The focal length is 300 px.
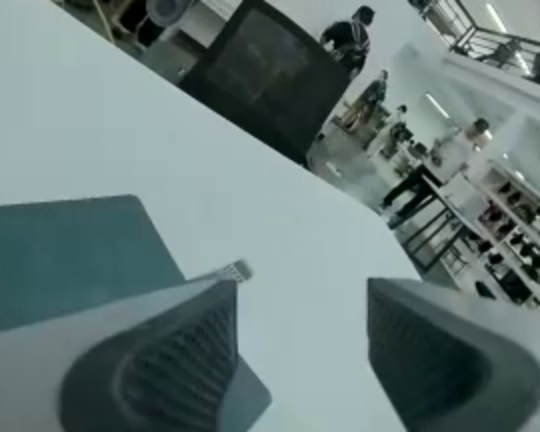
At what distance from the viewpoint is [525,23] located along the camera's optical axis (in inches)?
188.68

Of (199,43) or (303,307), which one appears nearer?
(303,307)

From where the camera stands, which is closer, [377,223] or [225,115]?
[377,223]

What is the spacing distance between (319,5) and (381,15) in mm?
889

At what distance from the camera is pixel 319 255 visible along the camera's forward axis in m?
0.47

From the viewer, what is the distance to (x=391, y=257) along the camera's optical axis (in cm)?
65.2

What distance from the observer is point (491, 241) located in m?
3.19

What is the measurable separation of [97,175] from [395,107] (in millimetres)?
6147

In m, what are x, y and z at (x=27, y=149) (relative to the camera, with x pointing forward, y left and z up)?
(0.238, 0.227, 0.048)

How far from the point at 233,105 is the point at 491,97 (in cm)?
470.5

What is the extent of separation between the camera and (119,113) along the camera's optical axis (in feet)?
1.19

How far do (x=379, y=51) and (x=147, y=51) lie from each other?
2936mm

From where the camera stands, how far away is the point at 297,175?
62.0cm

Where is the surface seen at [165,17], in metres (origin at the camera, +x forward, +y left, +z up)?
(2.101, 0.936, 1.617)

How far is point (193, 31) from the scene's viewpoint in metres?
3.10

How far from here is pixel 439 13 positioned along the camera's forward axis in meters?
4.30

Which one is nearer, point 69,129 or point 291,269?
point 69,129

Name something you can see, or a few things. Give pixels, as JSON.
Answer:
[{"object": "notebook", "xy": [65, 259]}]
